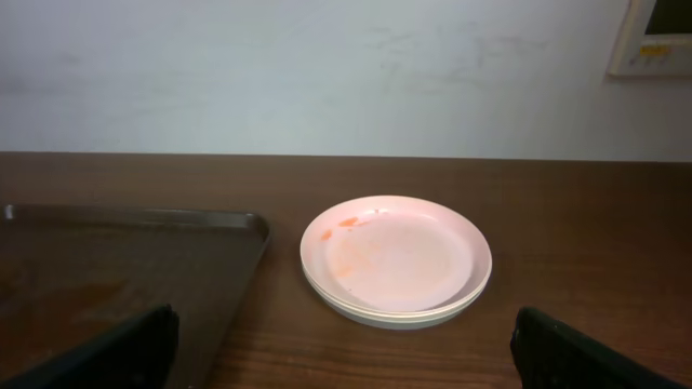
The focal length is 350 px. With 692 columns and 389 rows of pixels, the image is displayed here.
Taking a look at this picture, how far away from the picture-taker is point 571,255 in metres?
0.38

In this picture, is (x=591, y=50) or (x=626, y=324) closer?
(x=626, y=324)

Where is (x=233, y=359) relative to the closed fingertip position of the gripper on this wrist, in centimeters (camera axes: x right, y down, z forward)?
(-8.7, 9.7, 18.2)

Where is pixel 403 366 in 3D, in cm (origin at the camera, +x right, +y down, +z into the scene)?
(4.7, 13.3, 26.7)

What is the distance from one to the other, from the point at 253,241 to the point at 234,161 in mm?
255

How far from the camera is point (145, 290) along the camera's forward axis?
34.7cm

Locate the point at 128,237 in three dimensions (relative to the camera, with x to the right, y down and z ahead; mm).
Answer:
(-263, 54, 426)

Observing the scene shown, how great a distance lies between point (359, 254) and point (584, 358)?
0.31 metres

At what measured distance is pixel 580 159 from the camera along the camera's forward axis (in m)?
0.59

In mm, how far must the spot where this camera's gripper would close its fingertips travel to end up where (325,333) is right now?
220

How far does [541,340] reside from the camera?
8.1cm

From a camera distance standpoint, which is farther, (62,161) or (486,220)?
(62,161)

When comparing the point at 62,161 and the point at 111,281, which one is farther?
the point at 62,161

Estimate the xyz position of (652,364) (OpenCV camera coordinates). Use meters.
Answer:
(0.234, 0.130, 0.263)

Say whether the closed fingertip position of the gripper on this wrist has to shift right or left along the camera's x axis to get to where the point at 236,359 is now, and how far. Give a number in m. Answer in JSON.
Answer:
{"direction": "left", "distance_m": 0.084}

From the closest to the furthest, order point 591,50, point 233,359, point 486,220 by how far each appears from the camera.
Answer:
point 233,359 → point 486,220 → point 591,50

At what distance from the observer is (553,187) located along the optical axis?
0.51 m

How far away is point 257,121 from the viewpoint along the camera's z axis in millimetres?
617

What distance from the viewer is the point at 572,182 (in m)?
0.52

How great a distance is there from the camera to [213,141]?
0.64 meters

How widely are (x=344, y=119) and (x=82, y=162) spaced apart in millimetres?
486

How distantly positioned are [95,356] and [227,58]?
1.906ft

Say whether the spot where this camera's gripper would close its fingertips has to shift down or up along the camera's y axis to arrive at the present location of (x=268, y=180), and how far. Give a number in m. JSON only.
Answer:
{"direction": "up", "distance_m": 0.054}

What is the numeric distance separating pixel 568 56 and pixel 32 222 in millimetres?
788

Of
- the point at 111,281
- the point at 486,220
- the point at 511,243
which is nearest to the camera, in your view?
the point at 111,281

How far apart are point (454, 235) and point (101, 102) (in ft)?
2.12

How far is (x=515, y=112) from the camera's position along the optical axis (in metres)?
0.56
